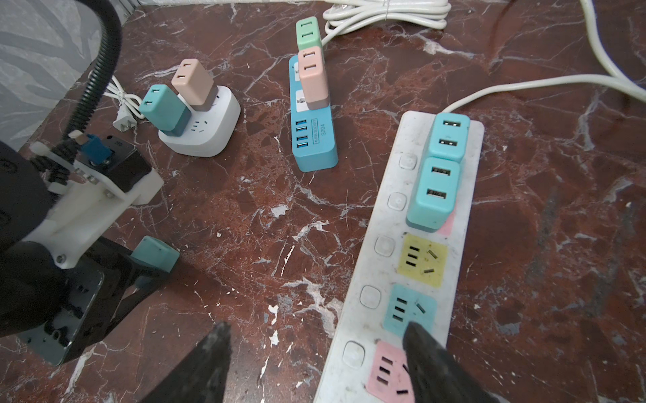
The separation between the fingertips and the white power strip at column 362, row 330 measures 105 mm.
Before approaching the green plug at column 308, row 34, the arm must first move 3 mm left and 132 mm up.
In the tool frame, the up-or-down offset from the tool line to the small white socket block at column 203, row 140 is 22 mm up.
Counting only the direction the gripper points, the green plug at column 308, row 34 is ahead of the jaw tips by 250 mm.
The along-axis distance from the fingertips to the small white socket block at column 203, row 140 works out to 239 mm.
